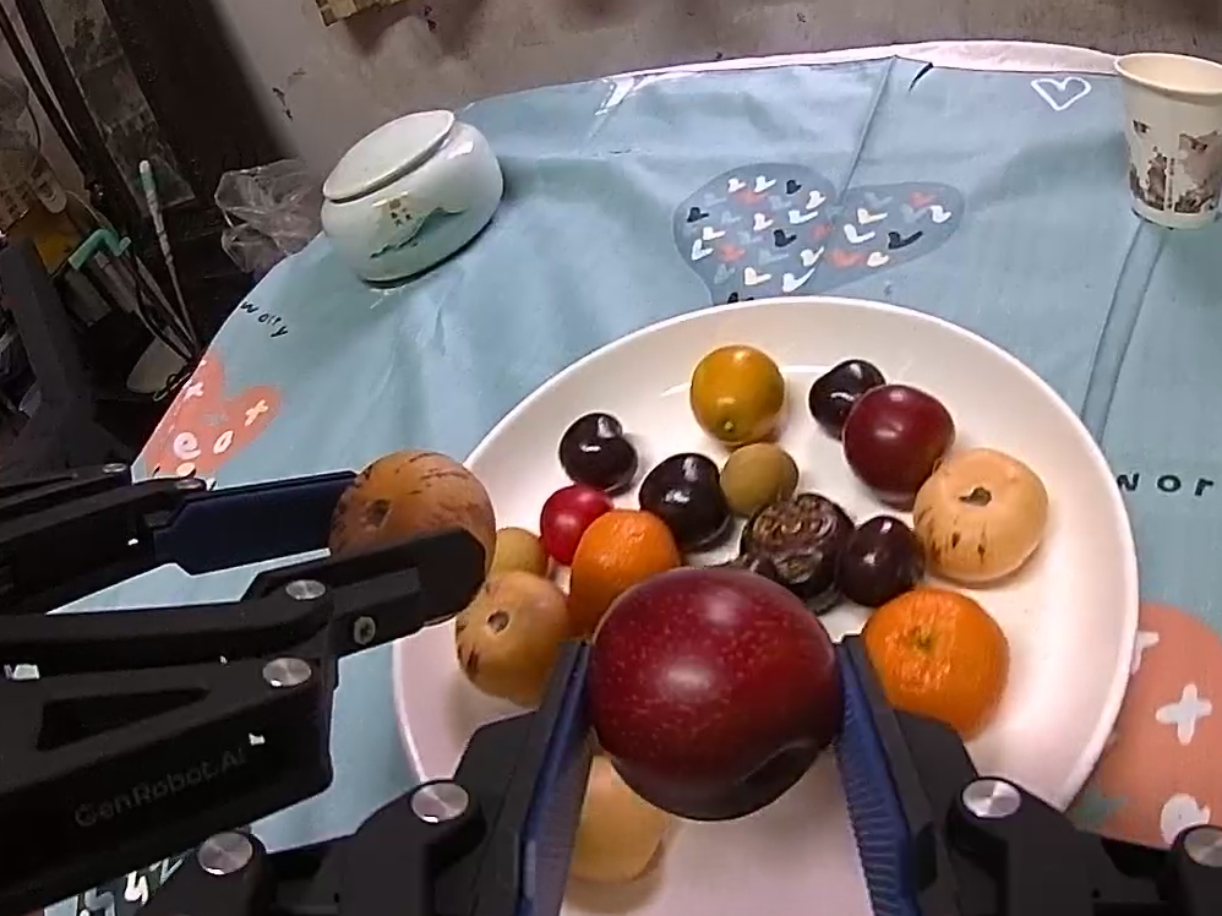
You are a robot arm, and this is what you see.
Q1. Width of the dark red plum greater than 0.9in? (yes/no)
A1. Yes

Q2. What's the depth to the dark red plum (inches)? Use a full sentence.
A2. The image puts the dark red plum at a depth of 3.8in.

